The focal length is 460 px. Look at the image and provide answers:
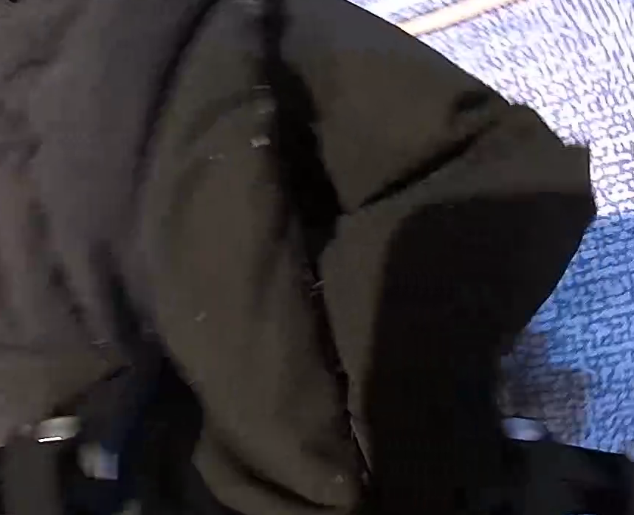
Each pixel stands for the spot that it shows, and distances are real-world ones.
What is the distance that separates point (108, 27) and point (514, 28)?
12.2 centimetres

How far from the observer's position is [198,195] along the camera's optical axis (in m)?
0.092

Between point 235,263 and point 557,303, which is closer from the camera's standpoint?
point 235,263

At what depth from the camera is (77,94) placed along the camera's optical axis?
0.301 ft

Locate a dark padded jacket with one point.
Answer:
[142,187]

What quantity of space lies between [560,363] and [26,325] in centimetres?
15.1

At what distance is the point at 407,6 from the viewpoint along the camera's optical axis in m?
0.142

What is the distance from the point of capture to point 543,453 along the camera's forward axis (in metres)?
0.066

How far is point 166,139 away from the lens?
93mm

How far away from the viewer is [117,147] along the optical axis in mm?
93

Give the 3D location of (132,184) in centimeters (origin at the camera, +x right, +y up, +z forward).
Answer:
(-4.1, 1.6, 9.5)

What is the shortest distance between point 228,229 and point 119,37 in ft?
0.176

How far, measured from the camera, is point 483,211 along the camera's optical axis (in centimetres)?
8.4

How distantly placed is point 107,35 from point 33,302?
0.071 meters

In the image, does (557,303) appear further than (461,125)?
Yes

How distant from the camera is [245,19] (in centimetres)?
9.6

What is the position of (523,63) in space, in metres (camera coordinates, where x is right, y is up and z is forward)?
(0.067, 0.060, 0.124)
